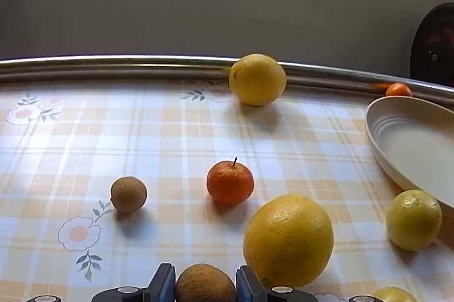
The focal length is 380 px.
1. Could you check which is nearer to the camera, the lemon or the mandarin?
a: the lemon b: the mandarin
b: the mandarin
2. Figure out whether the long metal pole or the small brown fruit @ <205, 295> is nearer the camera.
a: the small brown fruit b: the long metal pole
a: the small brown fruit
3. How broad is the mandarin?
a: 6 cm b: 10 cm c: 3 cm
c: 3 cm
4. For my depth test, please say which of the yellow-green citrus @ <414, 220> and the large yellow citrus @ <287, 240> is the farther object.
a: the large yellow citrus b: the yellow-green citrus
b: the yellow-green citrus
